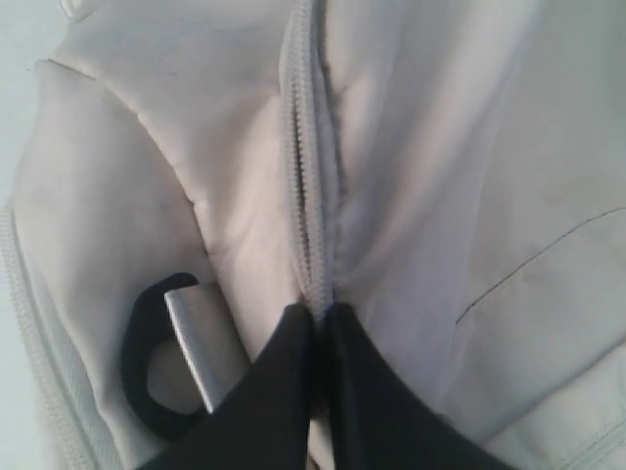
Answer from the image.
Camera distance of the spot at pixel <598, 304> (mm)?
The spot at pixel <598, 304> has a depth from the camera of 234mm.

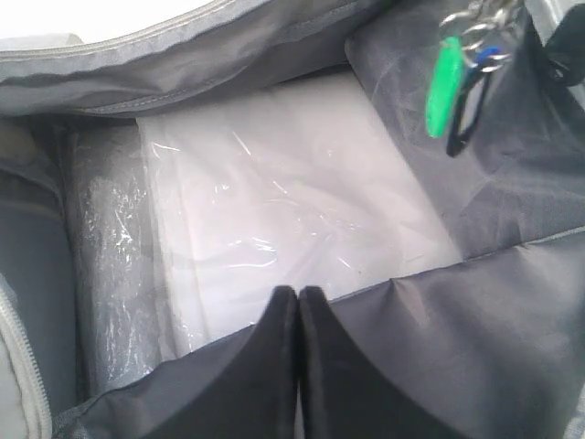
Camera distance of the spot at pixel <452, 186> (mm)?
The spot at pixel <452, 186> has a depth from the camera of 269mm.

